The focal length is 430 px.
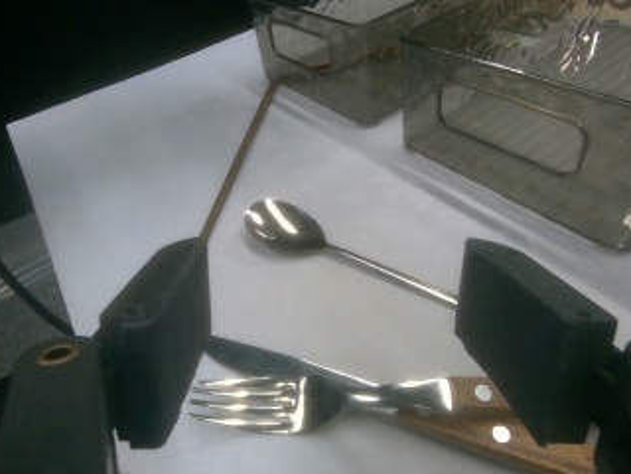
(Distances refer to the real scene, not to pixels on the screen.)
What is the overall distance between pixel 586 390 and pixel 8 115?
4.436 feet

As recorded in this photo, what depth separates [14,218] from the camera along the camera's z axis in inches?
49.11

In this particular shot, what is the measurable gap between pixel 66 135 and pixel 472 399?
39.9 centimetres

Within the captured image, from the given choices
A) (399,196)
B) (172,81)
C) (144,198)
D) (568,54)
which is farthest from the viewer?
(172,81)

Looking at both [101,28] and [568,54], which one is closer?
[568,54]

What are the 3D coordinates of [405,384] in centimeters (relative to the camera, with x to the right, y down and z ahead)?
(3.4, 5.7, 16.7)

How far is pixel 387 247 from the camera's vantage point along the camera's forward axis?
0.242 metres

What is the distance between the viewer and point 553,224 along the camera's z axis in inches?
9.40

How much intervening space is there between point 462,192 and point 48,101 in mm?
1200

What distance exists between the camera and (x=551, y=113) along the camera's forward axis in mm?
204

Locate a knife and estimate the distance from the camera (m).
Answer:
[255,356], 0.201 m

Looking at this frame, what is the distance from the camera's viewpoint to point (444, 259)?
23.1 cm

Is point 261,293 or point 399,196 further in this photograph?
point 399,196

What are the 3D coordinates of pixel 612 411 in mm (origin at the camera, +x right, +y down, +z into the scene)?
(46, 27, 68)

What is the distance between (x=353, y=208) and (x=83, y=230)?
0.185m

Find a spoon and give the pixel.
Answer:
(280,226)

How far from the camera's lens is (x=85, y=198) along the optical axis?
1.025ft

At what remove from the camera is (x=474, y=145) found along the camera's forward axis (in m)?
0.252

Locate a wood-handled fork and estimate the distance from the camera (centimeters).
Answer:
(312, 401), 17.8 centimeters

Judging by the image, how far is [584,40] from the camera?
0.375 meters
